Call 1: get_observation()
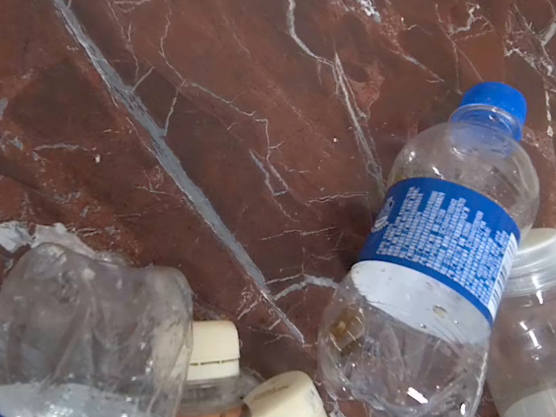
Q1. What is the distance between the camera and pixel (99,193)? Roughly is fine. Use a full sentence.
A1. The distance from the camera to pixel (99,193) is 18 centimeters.

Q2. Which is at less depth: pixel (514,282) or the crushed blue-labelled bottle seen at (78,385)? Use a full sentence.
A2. Checking pixel (514,282) against the crushed blue-labelled bottle seen at (78,385), the one with less depth is the crushed blue-labelled bottle seen at (78,385).

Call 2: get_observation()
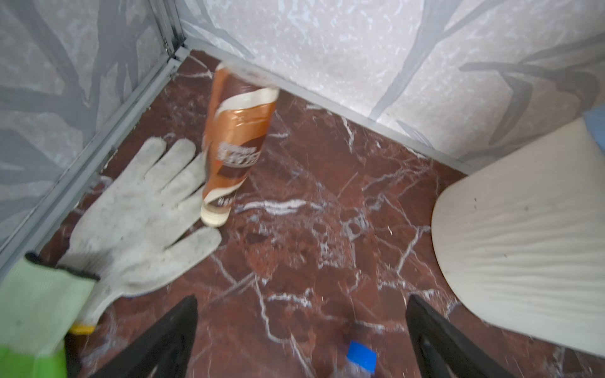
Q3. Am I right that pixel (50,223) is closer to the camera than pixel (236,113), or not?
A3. no

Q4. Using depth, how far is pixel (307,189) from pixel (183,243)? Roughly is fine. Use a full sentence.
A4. Going straight from pixel (307,189) to pixel (183,243) covers 17 centimeters.

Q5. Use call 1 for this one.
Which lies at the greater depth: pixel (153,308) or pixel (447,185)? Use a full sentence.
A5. Of the two, pixel (153,308) and pixel (447,185), the farther is pixel (447,185).

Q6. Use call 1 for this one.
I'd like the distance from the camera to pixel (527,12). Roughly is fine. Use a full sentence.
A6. Pixel (527,12) sits 34 centimeters from the camera.

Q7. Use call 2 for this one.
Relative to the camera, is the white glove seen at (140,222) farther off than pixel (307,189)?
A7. no

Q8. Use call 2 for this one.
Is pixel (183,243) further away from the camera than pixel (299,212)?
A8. no

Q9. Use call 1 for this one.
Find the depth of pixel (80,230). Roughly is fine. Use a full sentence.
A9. In camera coordinates, pixel (80,230) has a depth of 18 centimeters.

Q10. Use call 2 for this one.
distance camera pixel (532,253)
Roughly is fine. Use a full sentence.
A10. The camera is separated from pixel (532,253) by 21 centimeters.

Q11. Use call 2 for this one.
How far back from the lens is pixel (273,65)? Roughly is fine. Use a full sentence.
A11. Pixel (273,65) appears at a camera distance of 38 centimeters.

